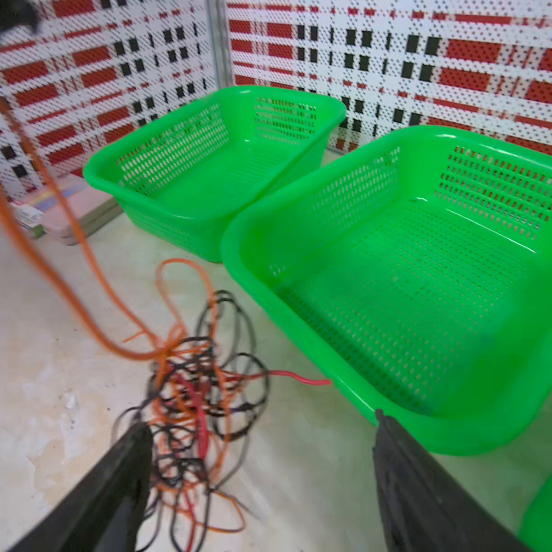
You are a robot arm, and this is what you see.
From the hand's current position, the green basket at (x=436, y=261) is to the right.
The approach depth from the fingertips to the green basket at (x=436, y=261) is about 290 mm.
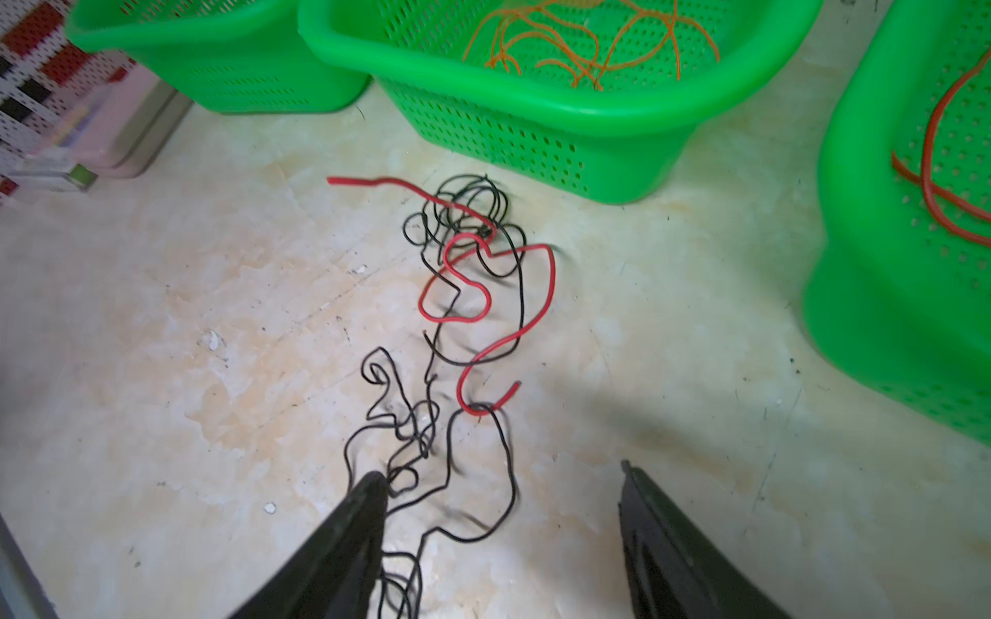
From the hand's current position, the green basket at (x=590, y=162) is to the right.
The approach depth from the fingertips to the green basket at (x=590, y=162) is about 133 mm.
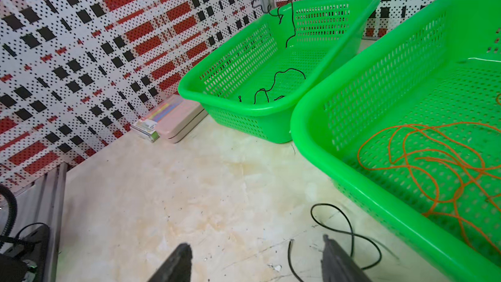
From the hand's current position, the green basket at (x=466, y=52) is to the right.
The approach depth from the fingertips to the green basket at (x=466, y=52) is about 284 mm.
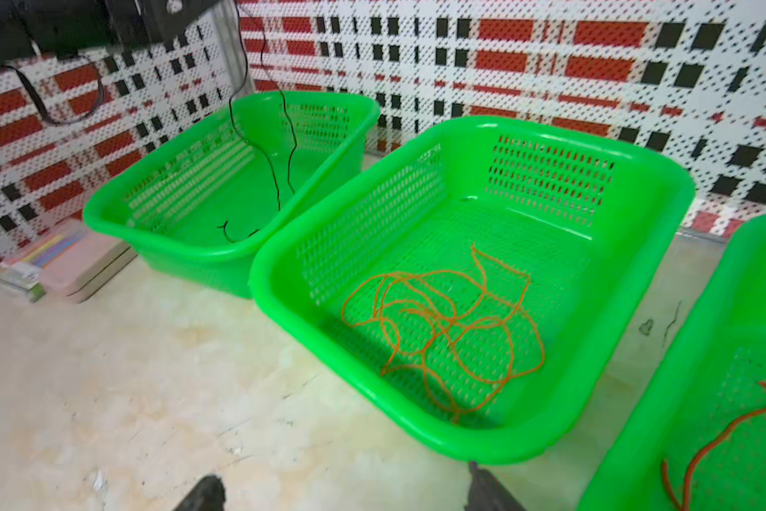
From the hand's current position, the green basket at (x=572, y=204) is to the right.
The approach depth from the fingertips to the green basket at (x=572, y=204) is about 359 mm.
